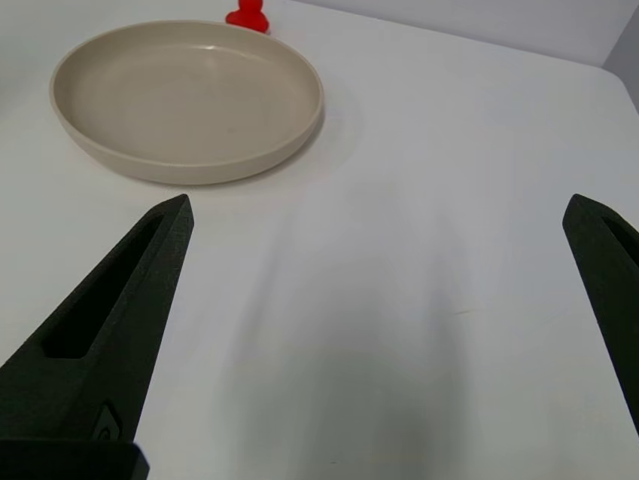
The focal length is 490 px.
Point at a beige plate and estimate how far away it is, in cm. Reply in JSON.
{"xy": [187, 100], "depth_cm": 41.7}
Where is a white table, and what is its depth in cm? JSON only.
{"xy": [488, 184], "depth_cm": 40.5}
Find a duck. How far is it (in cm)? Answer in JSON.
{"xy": [247, 11], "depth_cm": 50.1}
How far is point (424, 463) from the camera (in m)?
0.237
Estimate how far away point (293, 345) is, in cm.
27.4
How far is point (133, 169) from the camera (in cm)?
33.1
